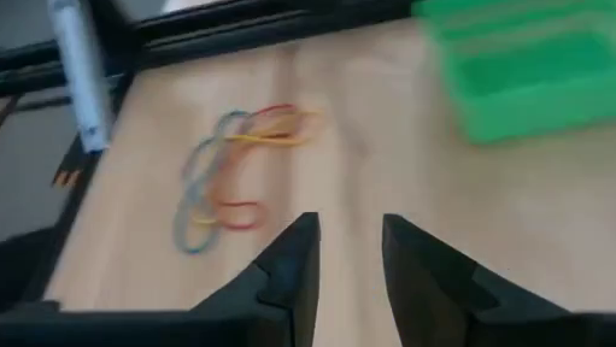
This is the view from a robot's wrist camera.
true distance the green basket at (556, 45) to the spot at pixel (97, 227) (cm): 39
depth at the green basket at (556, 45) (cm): 30
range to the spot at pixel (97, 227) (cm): 31
